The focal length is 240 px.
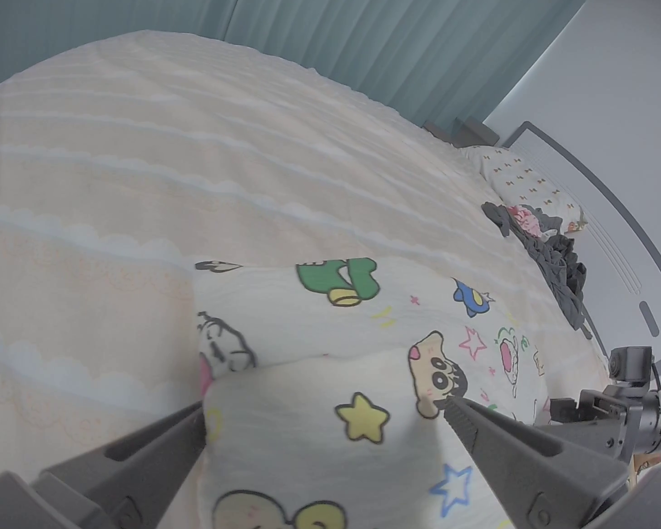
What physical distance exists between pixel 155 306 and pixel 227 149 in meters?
0.175

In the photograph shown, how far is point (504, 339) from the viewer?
0.524ft

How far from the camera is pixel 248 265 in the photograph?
14.4cm

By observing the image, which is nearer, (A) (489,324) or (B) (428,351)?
(B) (428,351)

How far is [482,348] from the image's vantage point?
140mm

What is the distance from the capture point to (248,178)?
0.197m

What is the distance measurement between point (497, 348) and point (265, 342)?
0.170m

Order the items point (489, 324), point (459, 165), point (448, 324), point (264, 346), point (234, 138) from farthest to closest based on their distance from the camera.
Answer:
point (459, 165)
point (234, 138)
point (489, 324)
point (448, 324)
point (264, 346)

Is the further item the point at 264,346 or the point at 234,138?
the point at 234,138

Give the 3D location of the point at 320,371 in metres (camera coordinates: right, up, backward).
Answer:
(-0.004, -0.040, -0.082)

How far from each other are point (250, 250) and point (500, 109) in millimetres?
2000

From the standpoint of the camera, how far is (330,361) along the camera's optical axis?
0.086 m

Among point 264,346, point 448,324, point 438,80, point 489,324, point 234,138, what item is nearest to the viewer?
point 264,346

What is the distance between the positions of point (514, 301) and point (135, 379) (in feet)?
1.463

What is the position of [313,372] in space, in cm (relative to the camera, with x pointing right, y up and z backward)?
(-0.6, -4.0, -8.1)

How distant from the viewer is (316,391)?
0.077m

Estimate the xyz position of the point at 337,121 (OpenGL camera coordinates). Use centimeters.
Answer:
(1.3, 28.4, -43.2)

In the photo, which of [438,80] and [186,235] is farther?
[438,80]

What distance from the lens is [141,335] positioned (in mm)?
91

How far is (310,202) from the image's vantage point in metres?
0.216

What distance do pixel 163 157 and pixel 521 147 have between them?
1722mm

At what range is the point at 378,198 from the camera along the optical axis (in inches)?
11.18

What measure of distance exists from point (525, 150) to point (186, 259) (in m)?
1.715
